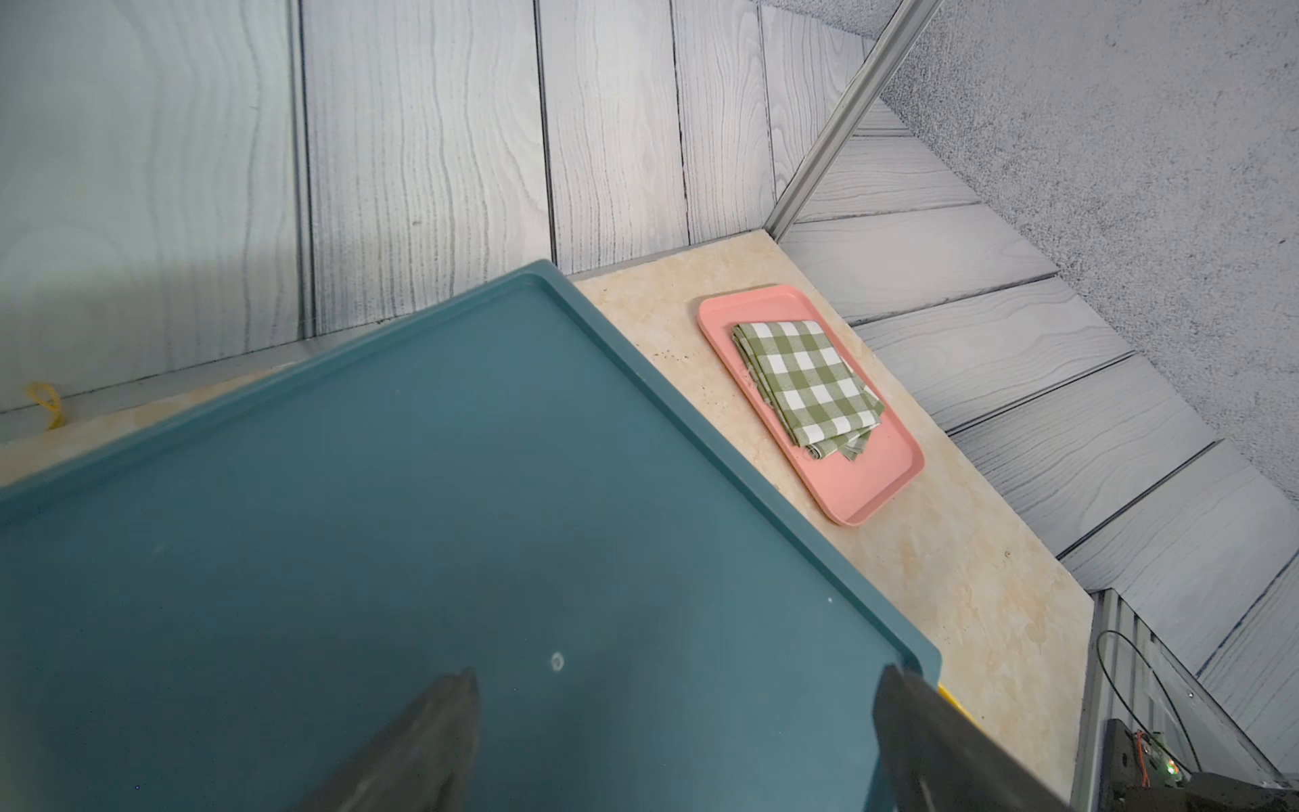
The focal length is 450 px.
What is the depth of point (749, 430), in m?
0.50
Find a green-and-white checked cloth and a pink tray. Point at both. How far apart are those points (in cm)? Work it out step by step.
Green-and-white checked cloth: at (827, 407), depth ≈ 54.9 cm
Pink tray: at (854, 486), depth ≈ 52.2 cm
Difference in the image plane ≈ 8.8 cm
Depth difference = 54.9 − 52.2 = 2.7 cm
Straight-line distance = √(difference in the image plane² + depth difference²) = √(8.8² + 2.7²) = 9.2 cm
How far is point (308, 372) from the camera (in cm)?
12.3
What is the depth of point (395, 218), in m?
0.34
